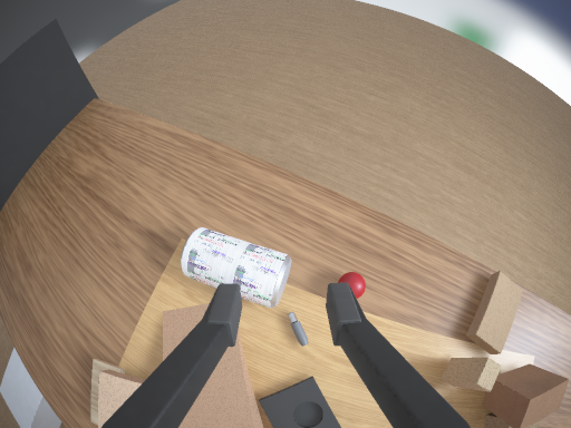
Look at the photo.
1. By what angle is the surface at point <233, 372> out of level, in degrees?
17°
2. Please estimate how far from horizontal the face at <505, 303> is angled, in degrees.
0°
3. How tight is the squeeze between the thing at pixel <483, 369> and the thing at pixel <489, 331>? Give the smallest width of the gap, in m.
0.04 m
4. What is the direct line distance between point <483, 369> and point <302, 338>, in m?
0.22 m
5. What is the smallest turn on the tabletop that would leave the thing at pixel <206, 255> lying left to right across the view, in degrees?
18°
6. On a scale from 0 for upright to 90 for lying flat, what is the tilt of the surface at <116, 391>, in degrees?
80°
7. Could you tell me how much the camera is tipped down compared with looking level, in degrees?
62°
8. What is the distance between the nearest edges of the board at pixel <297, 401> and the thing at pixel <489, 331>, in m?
0.21 m
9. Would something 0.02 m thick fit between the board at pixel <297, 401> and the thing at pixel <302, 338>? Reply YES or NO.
YES
